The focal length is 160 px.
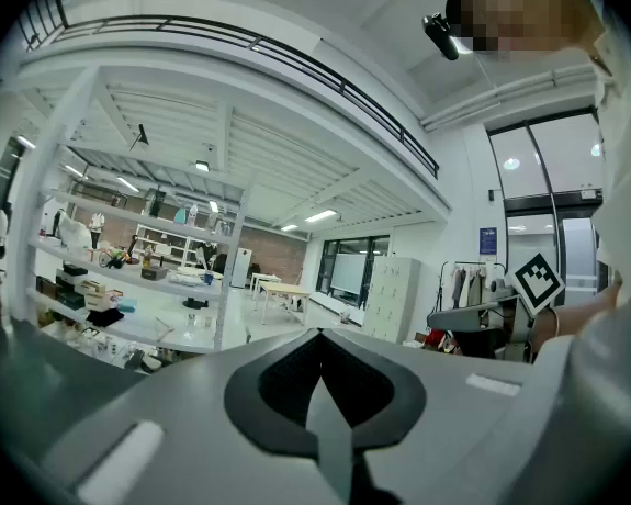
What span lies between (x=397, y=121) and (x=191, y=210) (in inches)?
126.64

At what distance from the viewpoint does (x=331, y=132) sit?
54.08 inches

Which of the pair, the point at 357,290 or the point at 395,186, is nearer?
the point at 395,186

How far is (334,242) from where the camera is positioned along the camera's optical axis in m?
5.819

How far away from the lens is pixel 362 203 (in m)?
3.445

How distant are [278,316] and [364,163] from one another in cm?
365.5

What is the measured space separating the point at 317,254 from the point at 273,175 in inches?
136.27

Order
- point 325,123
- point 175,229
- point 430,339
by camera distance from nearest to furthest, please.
point 175,229 → point 325,123 → point 430,339

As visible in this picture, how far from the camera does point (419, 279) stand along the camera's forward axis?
2.988 meters

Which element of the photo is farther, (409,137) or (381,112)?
(409,137)

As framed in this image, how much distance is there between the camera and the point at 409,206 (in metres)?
3.092

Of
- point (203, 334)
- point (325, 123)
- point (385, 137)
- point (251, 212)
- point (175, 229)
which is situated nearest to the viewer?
point (175, 229)

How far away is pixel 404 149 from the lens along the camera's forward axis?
1780 mm

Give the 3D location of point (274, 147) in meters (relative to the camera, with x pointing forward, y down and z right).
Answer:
(2.097, -1.492, -0.587)

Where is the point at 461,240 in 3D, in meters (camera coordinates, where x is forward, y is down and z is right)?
(2.384, -0.198, 2.618)

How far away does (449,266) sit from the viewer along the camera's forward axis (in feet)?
7.686

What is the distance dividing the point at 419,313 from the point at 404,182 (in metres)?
2.471

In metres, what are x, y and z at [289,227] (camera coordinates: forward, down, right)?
(5.514, -0.834, -0.890)

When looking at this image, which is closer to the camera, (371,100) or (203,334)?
(203,334)

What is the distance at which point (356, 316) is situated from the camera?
14.071 feet

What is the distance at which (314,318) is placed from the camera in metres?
4.211

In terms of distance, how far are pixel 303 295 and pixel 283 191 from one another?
236.3cm

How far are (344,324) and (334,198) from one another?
3182mm
